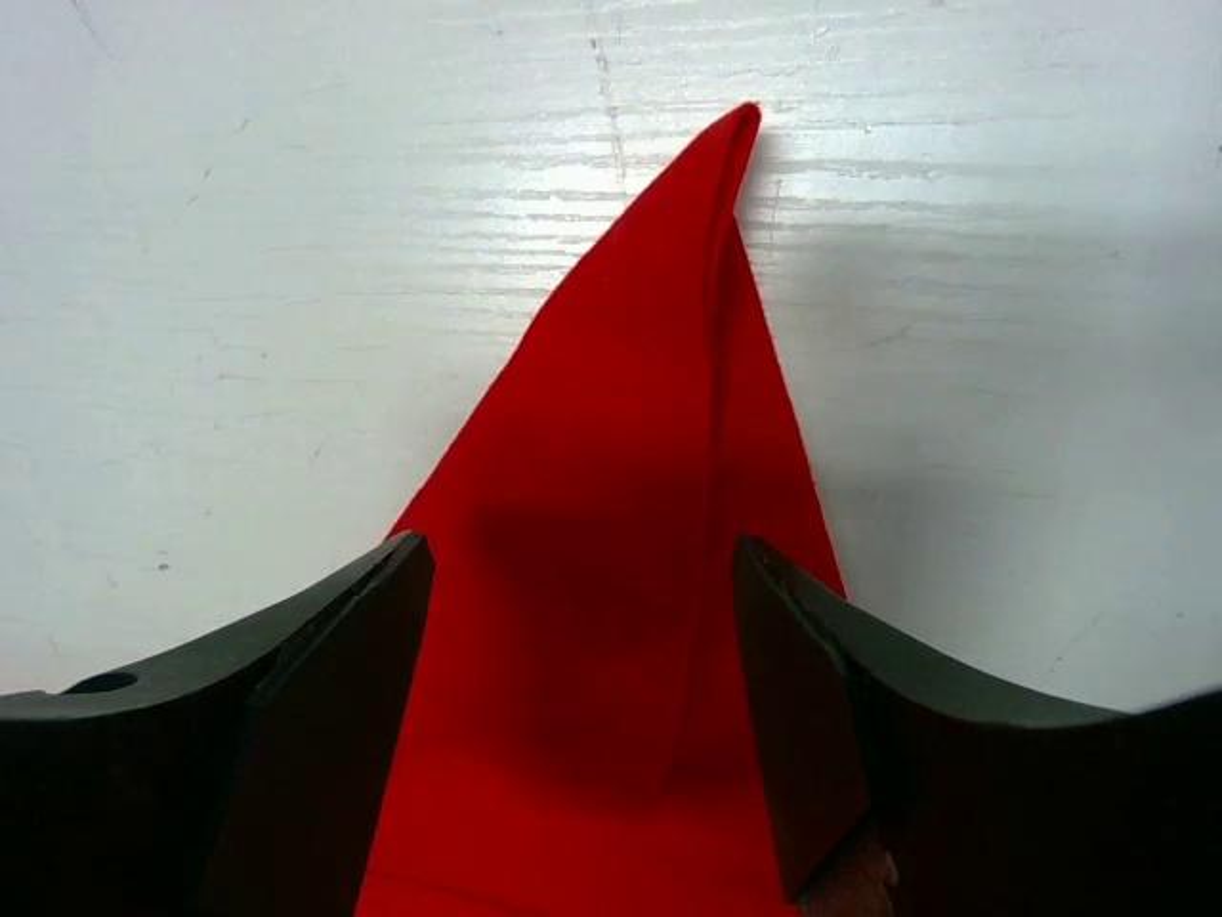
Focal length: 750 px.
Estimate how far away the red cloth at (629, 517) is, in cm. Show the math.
Real size ~ 9.1 cm
Opposite edges: (418, 497), (824, 536)
Size in pixels = sqrt((824 - 418)**2 + (536 - 497)**2) = 408 px
Depth = focal length * real size / size in pixels = 750 * 9.1 / 408 = 16.7 cm
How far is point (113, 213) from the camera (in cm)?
18.0
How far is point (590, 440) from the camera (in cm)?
15.7
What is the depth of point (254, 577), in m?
0.20
